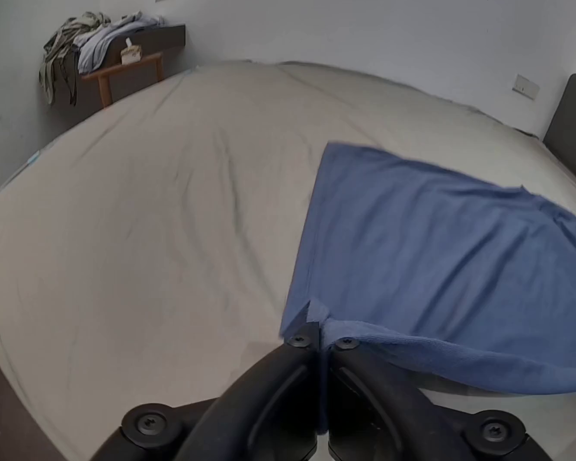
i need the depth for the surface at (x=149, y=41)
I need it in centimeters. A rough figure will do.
About 90 cm.
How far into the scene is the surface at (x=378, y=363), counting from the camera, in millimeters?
About 72 mm.
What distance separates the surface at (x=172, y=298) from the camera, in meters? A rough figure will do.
About 0.24 m.
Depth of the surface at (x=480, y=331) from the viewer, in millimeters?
About 202 mm.
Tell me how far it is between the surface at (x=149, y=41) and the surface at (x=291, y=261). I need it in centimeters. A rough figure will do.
About 138 cm.
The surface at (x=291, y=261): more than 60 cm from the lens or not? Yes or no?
No.
